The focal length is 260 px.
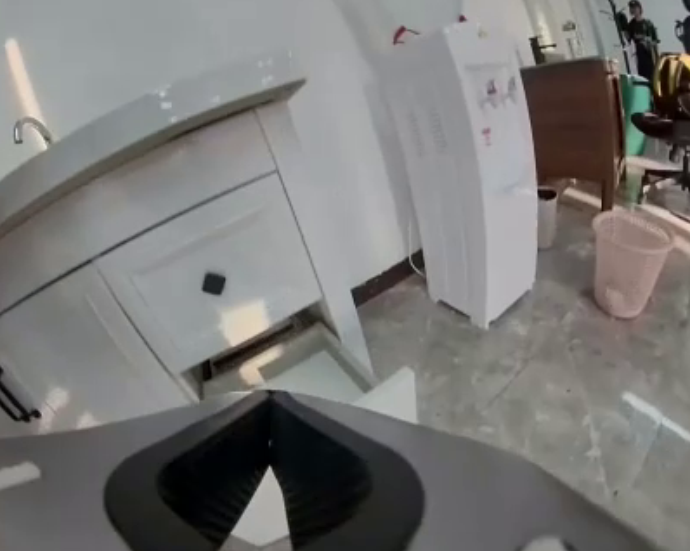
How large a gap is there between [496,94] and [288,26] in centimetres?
66.5

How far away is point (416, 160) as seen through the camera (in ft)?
2.519

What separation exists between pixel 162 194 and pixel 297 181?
0.187 m

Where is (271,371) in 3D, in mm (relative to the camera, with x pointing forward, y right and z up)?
(462, -132, -183)

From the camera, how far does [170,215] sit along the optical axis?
27.9 cm

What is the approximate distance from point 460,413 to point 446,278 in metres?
0.436

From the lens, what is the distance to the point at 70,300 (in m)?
0.230

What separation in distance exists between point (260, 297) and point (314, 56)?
0.835m

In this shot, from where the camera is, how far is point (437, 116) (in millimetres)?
624

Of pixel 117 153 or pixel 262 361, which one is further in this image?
pixel 262 361

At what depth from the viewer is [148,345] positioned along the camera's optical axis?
312 mm

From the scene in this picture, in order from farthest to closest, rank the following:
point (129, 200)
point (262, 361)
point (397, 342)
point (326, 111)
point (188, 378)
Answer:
point (397, 342) → point (326, 111) → point (262, 361) → point (188, 378) → point (129, 200)

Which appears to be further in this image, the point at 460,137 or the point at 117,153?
the point at 460,137

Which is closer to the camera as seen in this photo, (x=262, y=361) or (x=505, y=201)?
(x=262, y=361)

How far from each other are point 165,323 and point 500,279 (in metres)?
0.868

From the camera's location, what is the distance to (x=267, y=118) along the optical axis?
0.303 metres

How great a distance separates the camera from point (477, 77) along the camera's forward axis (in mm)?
512

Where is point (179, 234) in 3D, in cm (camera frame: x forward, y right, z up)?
(29.2, -21.4, 5.3)

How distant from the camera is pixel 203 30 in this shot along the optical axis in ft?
1.690

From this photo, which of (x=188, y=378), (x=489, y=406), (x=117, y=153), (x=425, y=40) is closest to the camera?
(x=117, y=153)

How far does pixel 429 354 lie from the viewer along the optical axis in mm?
855

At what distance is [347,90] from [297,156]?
2.177ft

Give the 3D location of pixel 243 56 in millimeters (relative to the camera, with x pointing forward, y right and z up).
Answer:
(604, -274, 678)
